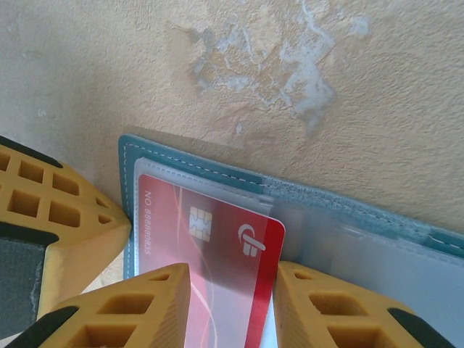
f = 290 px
Question: How should the jaws travel relative to themselves to get to the red credit card at [229, 244]? (in centimeters) No need to be exact.
Answer: 0 centimetres left, 1 centimetre up and 0 centimetres forward, gripper frame.

Question: Determine the lateral and vertical displacement of the end effector required to align it with the card holder at [407, 259] in the gripper's own frame. (in centimeters) No need to be exact.
Answer: Move 5 centimetres right and 2 centimetres up to align with the card holder at [407, 259].

Question: What's the camera's distance to the card holder at [407, 259]? (in centimeters) No need to be exact.
Answer: It's roughly 7 centimetres from the lens.

